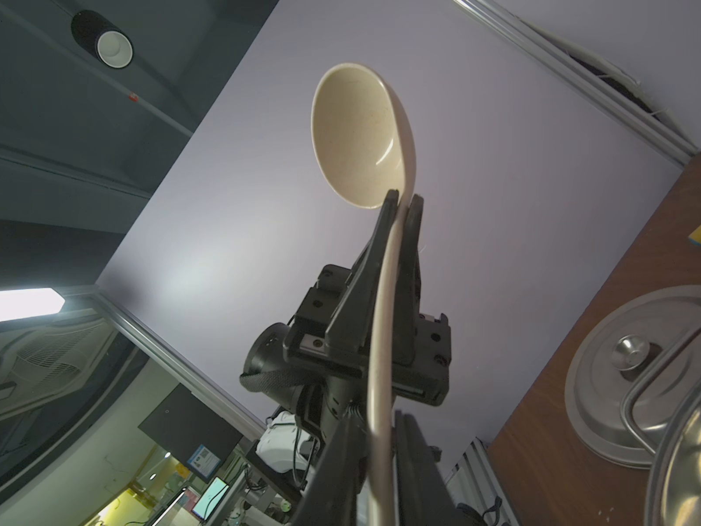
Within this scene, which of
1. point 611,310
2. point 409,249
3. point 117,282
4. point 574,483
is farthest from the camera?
point 117,282

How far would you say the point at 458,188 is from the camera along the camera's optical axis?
2.235 ft

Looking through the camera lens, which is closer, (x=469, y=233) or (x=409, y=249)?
(x=409, y=249)

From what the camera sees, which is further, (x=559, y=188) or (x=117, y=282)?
(x=117, y=282)

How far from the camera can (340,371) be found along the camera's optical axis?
0.193 m

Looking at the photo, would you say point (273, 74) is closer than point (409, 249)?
No

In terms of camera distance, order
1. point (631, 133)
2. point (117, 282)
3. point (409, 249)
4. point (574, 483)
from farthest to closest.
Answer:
point (117, 282)
point (631, 133)
point (574, 483)
point (409, 249)

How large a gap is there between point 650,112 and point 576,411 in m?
0.631

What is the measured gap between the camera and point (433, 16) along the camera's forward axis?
686 millimetres

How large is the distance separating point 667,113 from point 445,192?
18.88 inches

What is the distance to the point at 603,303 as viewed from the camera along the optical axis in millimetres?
589

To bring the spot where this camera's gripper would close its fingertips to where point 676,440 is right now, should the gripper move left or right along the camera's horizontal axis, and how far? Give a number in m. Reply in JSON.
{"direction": "right", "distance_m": 0.197}

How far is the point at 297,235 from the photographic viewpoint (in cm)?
72.4

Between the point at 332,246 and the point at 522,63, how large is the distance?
0.587 metres

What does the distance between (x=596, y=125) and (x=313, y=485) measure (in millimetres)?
871

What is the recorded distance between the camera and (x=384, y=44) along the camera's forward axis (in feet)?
2.298

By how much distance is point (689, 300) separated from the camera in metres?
0.407

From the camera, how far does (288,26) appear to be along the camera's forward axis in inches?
28.70

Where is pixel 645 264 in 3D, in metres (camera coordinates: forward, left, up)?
(0.545, -0.570, -0.002)

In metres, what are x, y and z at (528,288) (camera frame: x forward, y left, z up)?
(0.660, -0.410, -0.054)

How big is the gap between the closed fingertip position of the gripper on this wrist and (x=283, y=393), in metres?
0.201

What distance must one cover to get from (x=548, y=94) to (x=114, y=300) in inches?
46.18

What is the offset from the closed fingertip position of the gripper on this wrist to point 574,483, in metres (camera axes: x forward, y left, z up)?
(0.319, -0.322, -0.248)

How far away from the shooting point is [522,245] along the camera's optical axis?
66.3 centimetres

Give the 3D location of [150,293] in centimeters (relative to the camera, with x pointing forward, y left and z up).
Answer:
(78.4, 51.8, -7.3)

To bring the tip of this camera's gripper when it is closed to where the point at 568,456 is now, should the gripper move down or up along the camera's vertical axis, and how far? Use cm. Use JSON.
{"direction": "down", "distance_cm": 23.2}
